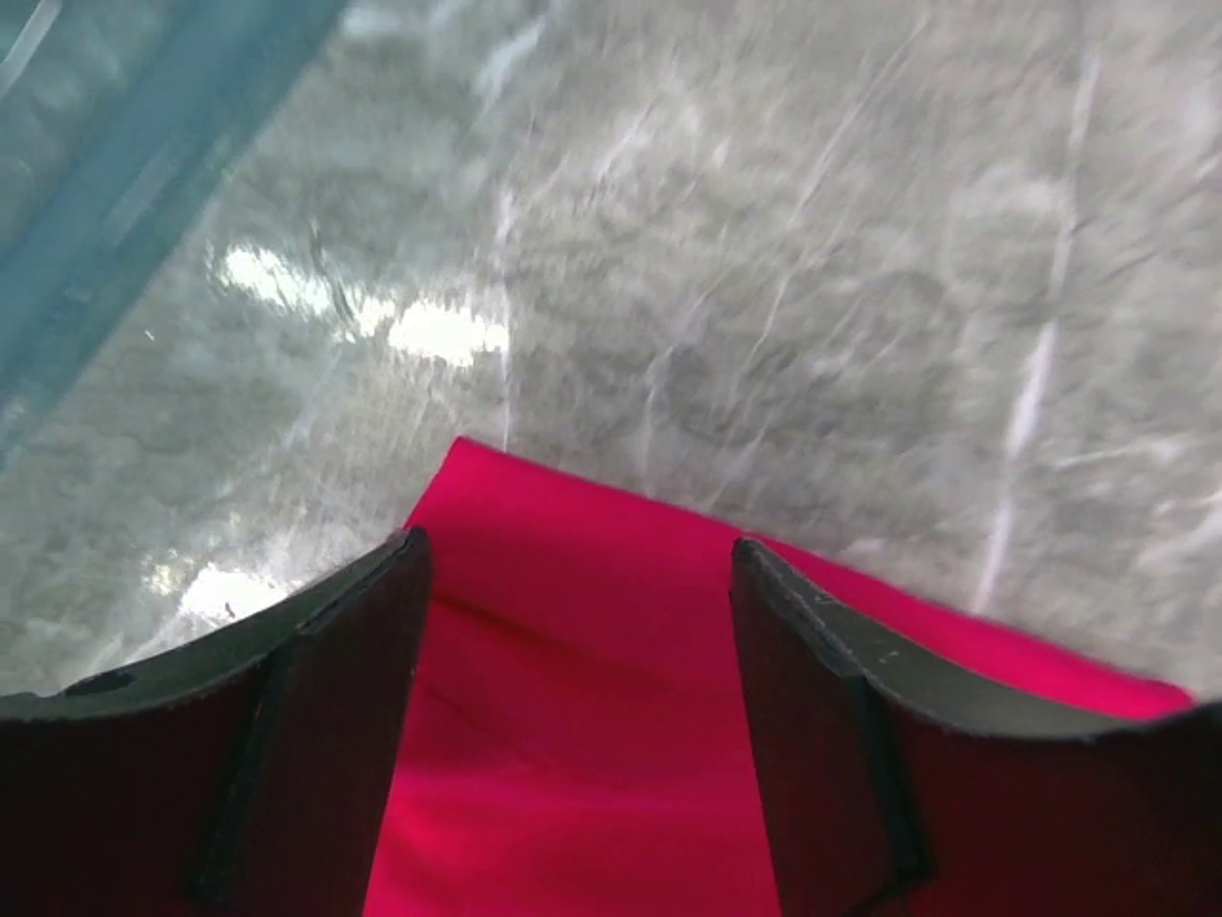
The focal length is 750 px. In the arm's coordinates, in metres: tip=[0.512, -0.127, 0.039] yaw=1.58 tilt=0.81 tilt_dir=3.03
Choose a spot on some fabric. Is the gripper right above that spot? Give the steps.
Fabric: pixel (575, 778)
Going straight down, the gripper lands at: (571, 535)
Gap right in the picture ≈ 0.002 m
Gap up in the picture ≈ -0.058 m
Picture right, in the arm's axes = (cos(yaw), sin(yaw)) = (cos(1.58), sin(1.58)) = (-0.009, 1.000)
Picture up, in the arm's axes = (-sin(yaw), cos(yaw)) = (-1.000, -0.009)
Move = gap right × picture right + gap up × picture up = 0.002 × (-0.009, 1.000) + (-0.058) × (-1.000, -0.009) = (0.058, 0.003) m
New position = tip + move = (0.512, -0.127) + (0.058, 0.003) = (0.570, -0.124) m
Distance to move = √(0.058² + 0.003²) = 0.058 m
Lined up (within 0.02 m)? 0.058 ≥ 0.02, so no
